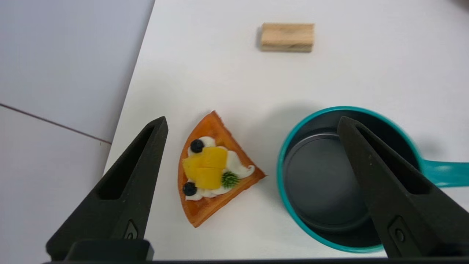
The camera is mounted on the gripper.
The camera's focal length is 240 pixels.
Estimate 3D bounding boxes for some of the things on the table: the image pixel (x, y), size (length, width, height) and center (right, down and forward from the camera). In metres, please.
1. waffle slice with fruit: [213, 169], [0.079, 0.078, 0.050], [-0.027, 0.035, 0.231] m
2. wooden block: [298, 37], [0.058, 0.030, 0.016], [0.061, -0.110, 0.281] m

